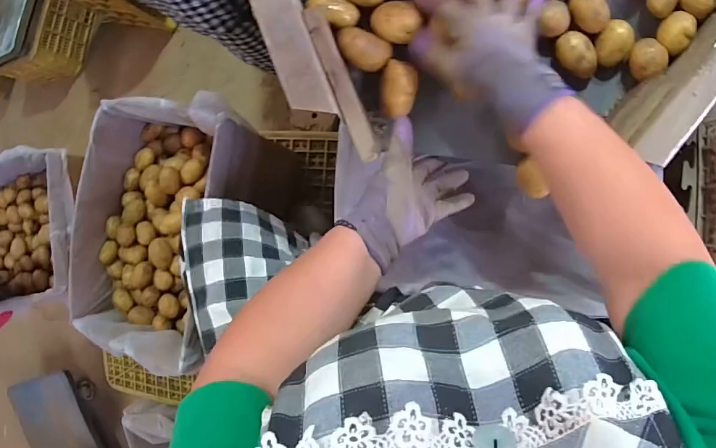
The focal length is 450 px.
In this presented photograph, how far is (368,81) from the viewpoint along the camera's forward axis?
0.486 meters

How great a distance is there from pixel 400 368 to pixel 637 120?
325 millimetres

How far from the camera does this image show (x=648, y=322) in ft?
0.792

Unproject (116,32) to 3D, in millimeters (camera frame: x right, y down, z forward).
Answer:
(-992, -787, 1491)

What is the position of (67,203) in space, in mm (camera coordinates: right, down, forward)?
(-610, -57, 786)

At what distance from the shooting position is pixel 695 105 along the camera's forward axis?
1.048 feet

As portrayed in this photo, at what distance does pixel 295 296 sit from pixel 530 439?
0.216m

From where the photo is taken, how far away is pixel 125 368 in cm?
113.8

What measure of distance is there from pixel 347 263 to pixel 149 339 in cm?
53.9

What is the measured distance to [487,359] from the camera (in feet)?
0.815

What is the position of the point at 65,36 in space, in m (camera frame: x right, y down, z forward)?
(-1.249, -0.808, 1.456)

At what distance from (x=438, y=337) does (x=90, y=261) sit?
761 millimetres

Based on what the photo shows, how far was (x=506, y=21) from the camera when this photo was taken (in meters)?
0.377

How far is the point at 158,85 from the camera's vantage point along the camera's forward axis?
1.458m

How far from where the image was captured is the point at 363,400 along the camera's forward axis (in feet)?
0.739

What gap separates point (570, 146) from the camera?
11.95 inches

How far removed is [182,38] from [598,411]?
5.522 ft
